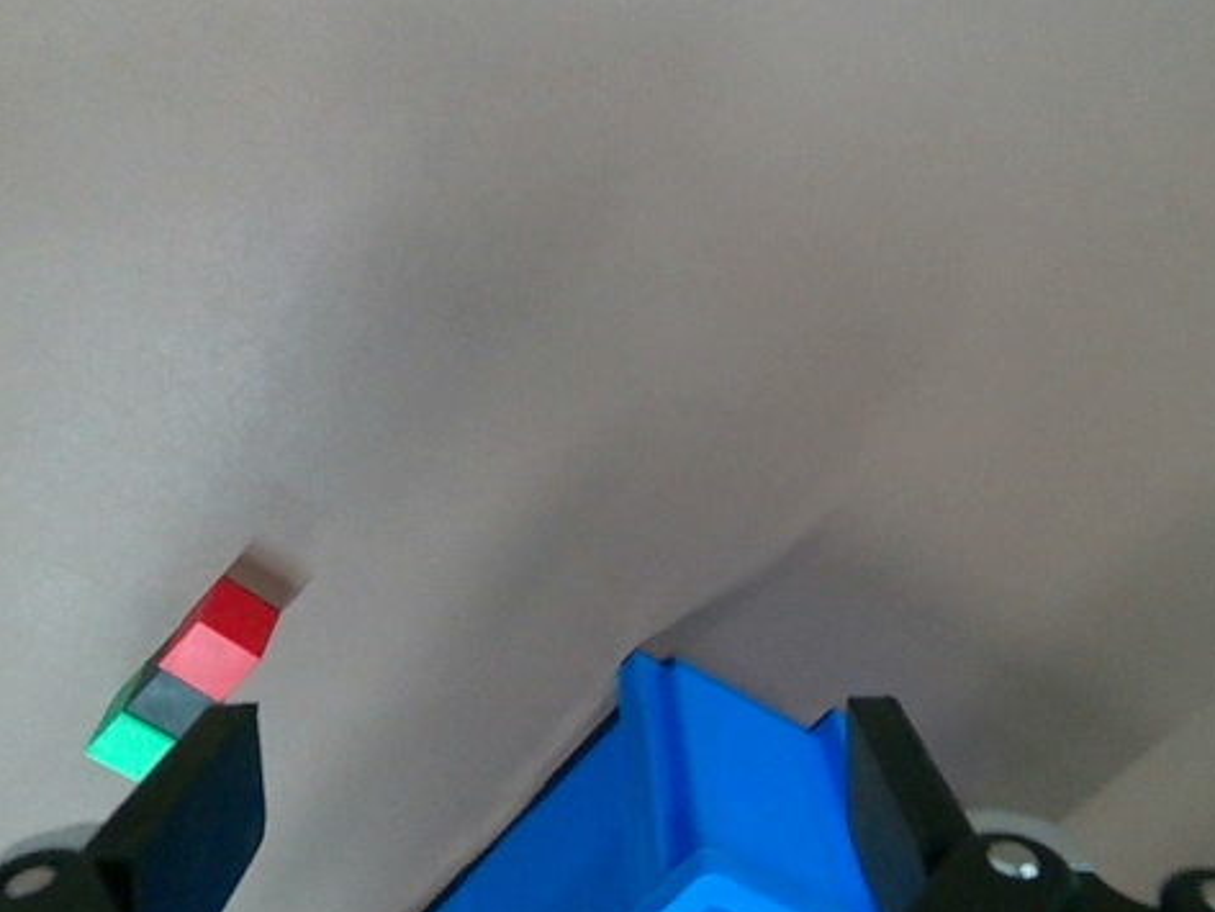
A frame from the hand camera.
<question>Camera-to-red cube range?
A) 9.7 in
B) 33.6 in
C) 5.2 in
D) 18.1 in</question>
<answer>D</answer>
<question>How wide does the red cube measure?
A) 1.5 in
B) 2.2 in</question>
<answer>A</answer>
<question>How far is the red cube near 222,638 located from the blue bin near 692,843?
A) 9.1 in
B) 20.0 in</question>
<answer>A</answer>
